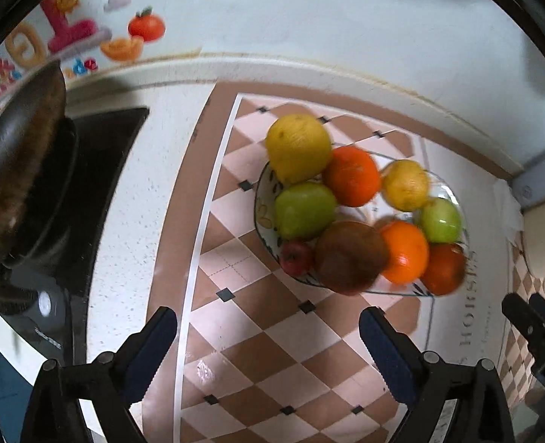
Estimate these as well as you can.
Relative to the camera, the point at (216, 72) sits at a depth of 29 cm.
The point at (135, 242) lies at roughly 23 cm from the camera.
Given the point at (353, 228) and the point at (165, 64), the farther one from the lens is the point at (165, 64).
Of the two, the point at (221, 114) and the point at (339, 405), the one nearest the camera is the point at (339, 405).
